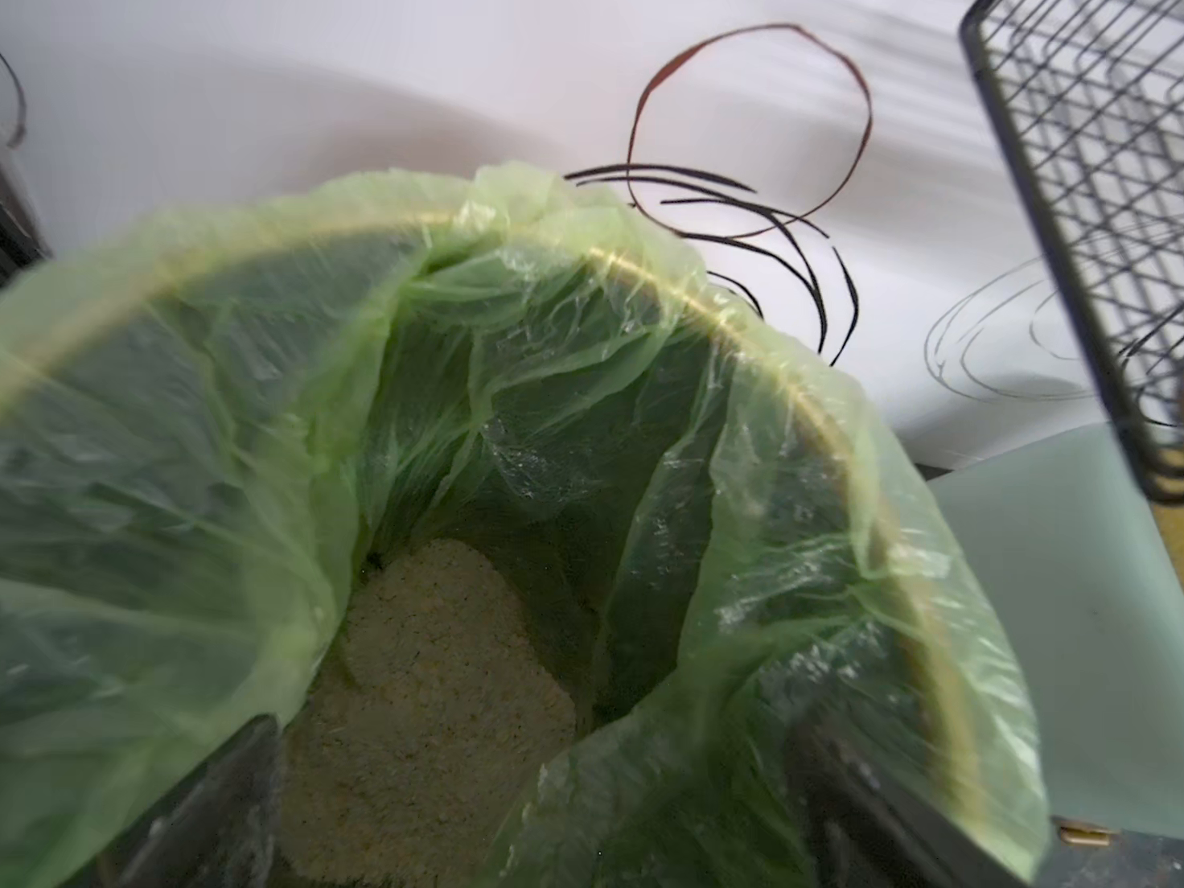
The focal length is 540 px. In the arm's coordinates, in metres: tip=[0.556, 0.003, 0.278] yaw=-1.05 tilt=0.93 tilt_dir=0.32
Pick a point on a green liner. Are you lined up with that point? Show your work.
Green liner: pixel (103, 439)
Going straight down, the gripper lands at: (427, 710)
Error right in the image ≈ -0.087 m
Error up in the image ≈ 0.050 m
Image right, in the arm's axes = (cos(yaw), sin(yaw)) = (cos(-1.05), sin(-1.05)) = (0.498, -0.867)
Image up, in the arm's axes = (-sin(yaw), cos(yaw)) = (0.867, 0.498)
Move = error right × image right + error up × image up = -0.087 × (0.498, -0.867) + 0.050 × (0.867, 0.498) = (0.000, 0.100) m
New position = tip + move = (0.556, 0.003) + (0.000, 0.100) = (0.556, 0.103) m
Distance to move = √(0.000² + 0.100²) = 0.100 m
Lined up (within 0.02 m)? 0.100 ≥ 0.02, so no
